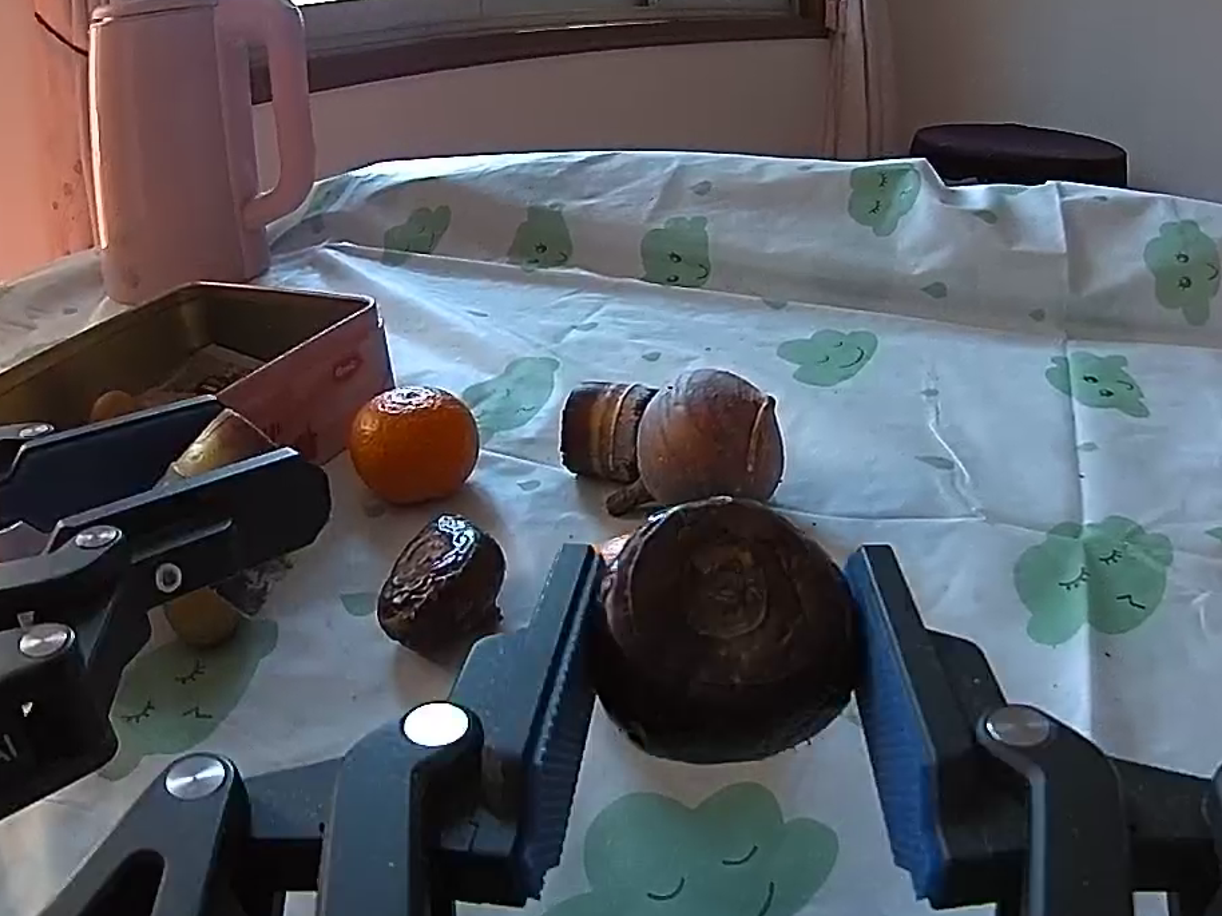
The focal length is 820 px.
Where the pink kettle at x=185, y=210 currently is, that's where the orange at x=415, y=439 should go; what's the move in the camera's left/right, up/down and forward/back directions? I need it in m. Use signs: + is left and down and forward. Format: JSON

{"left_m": 0.267, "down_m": -0.128, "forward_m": 0.216}

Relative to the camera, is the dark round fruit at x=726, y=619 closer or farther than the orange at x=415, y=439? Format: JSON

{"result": "closer"}

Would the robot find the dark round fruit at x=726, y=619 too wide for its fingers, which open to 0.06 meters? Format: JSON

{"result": false}

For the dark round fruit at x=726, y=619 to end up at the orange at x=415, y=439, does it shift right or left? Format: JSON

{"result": "left"}

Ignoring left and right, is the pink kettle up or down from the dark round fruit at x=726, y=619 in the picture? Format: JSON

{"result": "up"}

